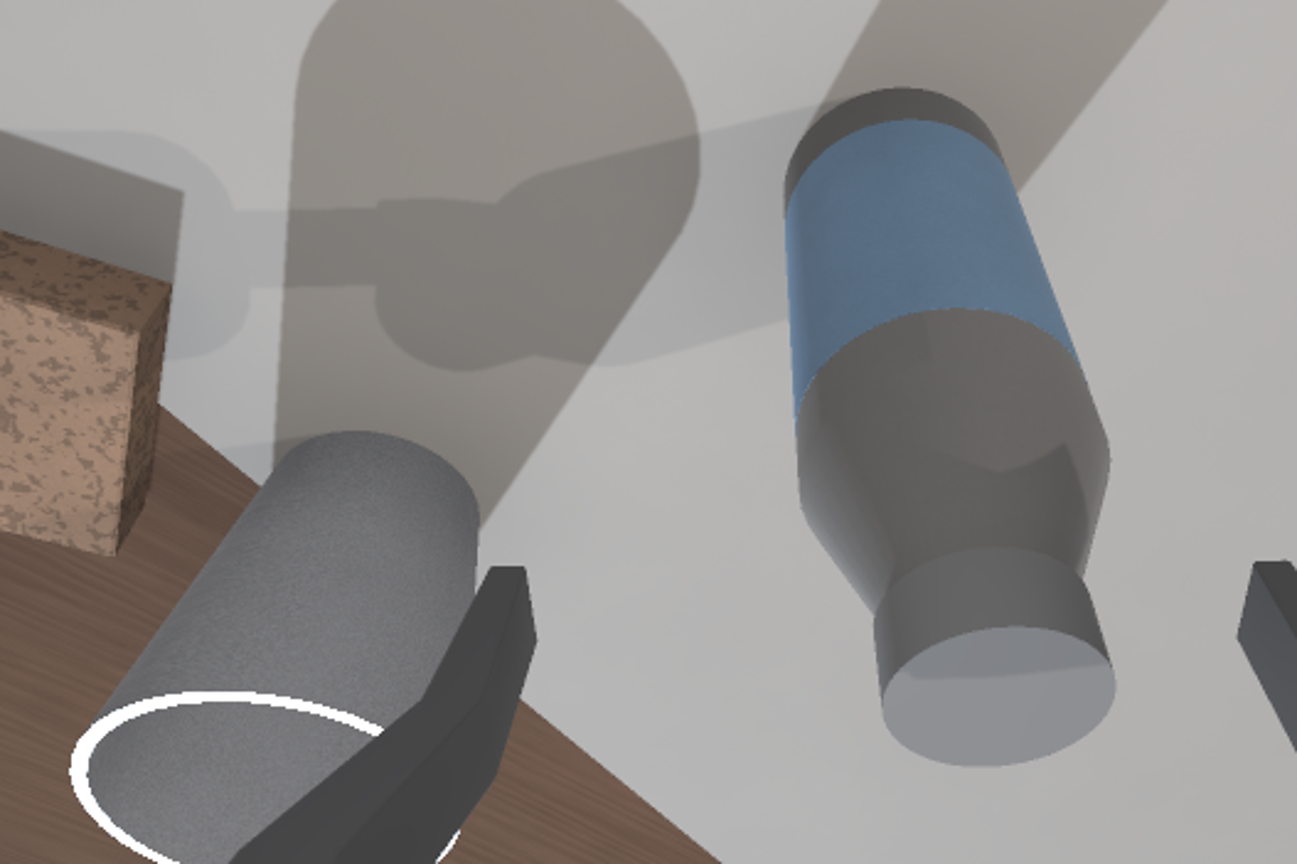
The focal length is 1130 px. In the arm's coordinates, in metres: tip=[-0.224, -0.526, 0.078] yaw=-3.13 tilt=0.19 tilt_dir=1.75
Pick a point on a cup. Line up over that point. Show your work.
Cup: pixel (286, 628)
Going straight down, the gripper lands at: (866, 449)
Error right in the image ≈ -0.112 m
Error up in the image ≈ -0.070 m
Image right, in the arm's axes = (cos(yaw), sin(yaw)) = (cos(-3.13), sin(-3.13)) = (-1.000, -0.012)
Image up, in the arm's axes = (-sin(yaw), cos(yaw)) = (0.012, -1.000)
Move = error right * image right + error up * image up = -0.112 * (-1.000, -0.012) + (-0.070) * (0.012, -1.000) = (0.111, 0.071) m
New position = tip + move = (-0.224, -0.526) + (0.111, 0.071) = (-0.113, -0.455) m
Length of the move = sqrt(0.111^2 + 0.071^2) = 0.132 m
Lined up before moving (within 0.02 m)? 0.132 >= 0.02, so no
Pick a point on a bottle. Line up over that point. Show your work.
Bottle: pixel (946, 429)
Going straight down, the gripper lands at: (866, 449)
Error right in the image ≈ 0.011 m
Error up in the image ≈ 0.005 m
Image right, in the arm's axes = (cos(yaw), sin(yaw)) = (cos(-3.13), sin(-3.13)) = (-1.000, -0.012)
Image up, in the arm's axes = (-sin(yaw), cos(yaw)) = (0.012, -1.000)
Move = error right * image right + error up * image up = 0.011 * (-1.000, -0.012) + 0.005 * (0.012, -1.000) = (-0.011, -0.005) m
New position = tip + move = (-0.224, -0.526) + (-0.011, -0.005) = (-0.235, -0.531) m
Length of the move = sqrt((-0.011)^2 + (-0.005)^2) = 0.012 m
Lined up before moving (within 0.02 m)? 0.012 < 0.02, so yes
